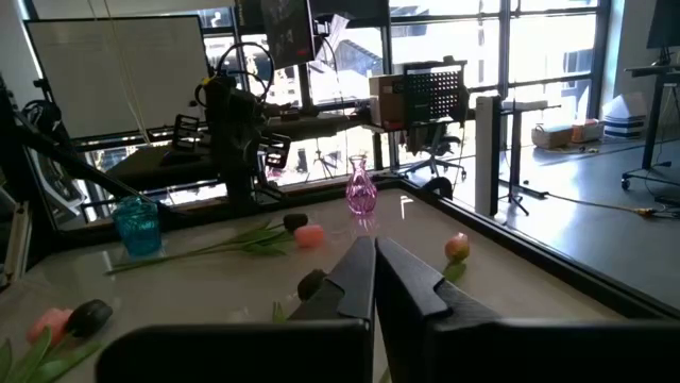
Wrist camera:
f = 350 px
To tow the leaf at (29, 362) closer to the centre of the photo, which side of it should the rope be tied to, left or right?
Right
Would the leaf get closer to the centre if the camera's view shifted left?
Yes
